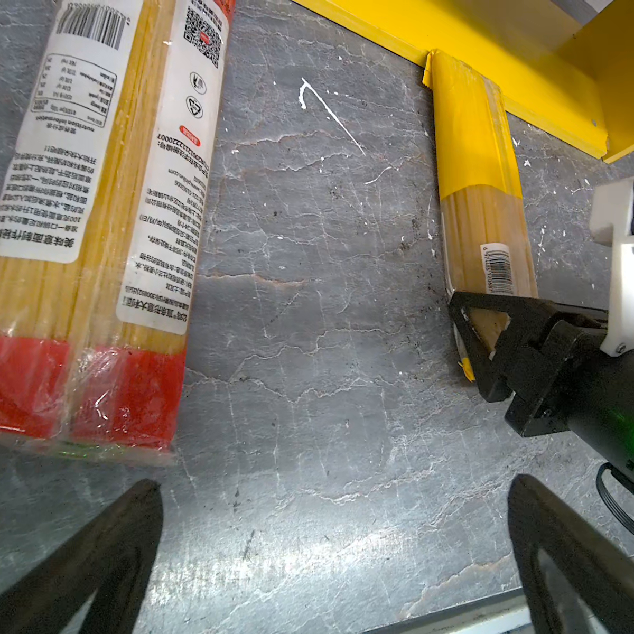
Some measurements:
If someone looks at this photo as it is, which side, left or right, should they search for the red-ended spaghetti bag @ column 87, row 220?
left

Does hugging the left side of the frame give more or less clearance from the yellow-ended spaghetti bag @ column 480, row 181 than hugging the right side?
more

